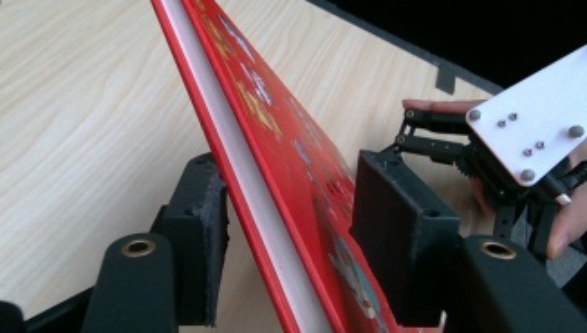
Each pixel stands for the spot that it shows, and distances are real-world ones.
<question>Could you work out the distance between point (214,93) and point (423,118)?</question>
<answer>distance from point (214,93) to point (423,118) is roughly 25.1 cm</answer>
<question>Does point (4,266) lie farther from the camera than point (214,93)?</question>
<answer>Yes.</answer>
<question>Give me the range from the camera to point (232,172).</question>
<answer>From the viewpoint of this photo, point (232,172) is 8.8 cm away.</answer>
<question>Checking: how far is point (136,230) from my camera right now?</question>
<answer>The camera sees point (136,230) at a depth of 25.6 cm.</answer>
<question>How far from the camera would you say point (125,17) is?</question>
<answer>The range from the camera to point (125,17) is 36.8 cm.</answer>
